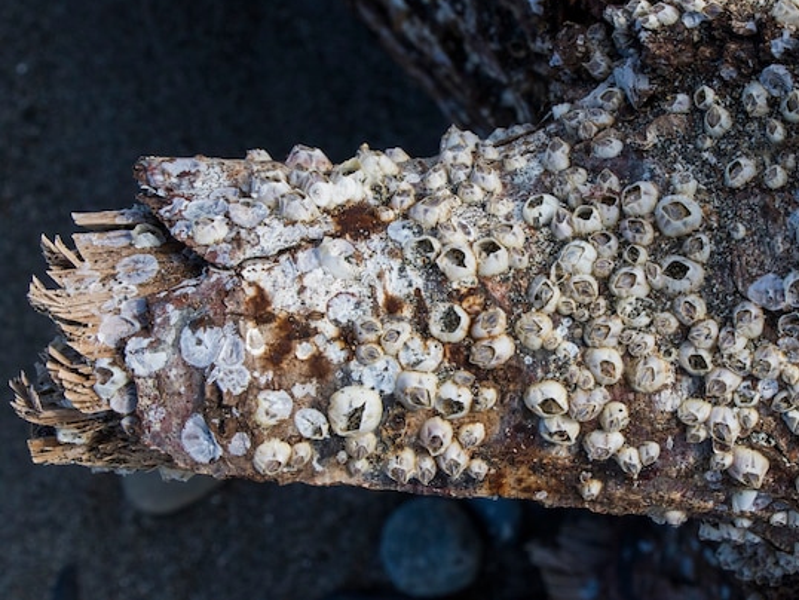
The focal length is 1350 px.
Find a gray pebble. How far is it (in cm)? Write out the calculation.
Location: (429, 548)
Opposite edges: (391, 516), (473, 581)
Apparent size = √((473 − 391)² + (581 − 516)²) = 105 px
Real size ≈ 3.4 cm
Distance = focal length × real size / apparent size = 1350 × 3.4 / 105 = 43.7 cm
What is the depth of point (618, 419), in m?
0.287
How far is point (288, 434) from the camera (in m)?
0.287
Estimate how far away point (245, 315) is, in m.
0.285
